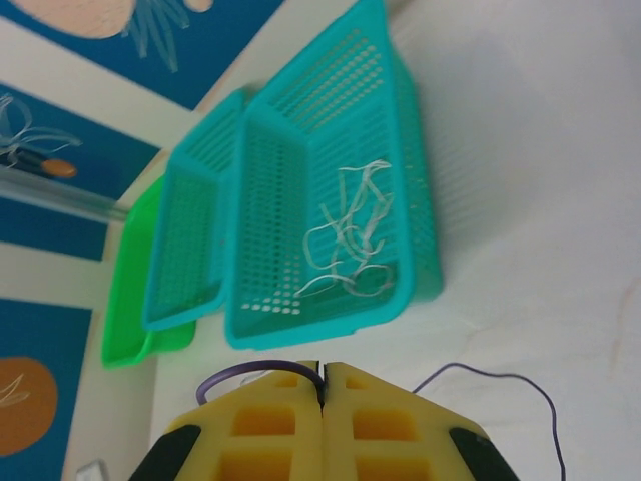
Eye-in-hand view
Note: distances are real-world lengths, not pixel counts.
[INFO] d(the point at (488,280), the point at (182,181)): 59.9 cm
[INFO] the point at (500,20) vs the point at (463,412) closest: the point at (463,412)
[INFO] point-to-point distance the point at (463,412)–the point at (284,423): 31.2 cm
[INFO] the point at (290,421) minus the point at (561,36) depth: -28.2 cm
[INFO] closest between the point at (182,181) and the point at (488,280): the point at (488,280)
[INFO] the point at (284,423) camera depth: 7.3 cm
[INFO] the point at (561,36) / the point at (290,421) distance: 42.2 cm
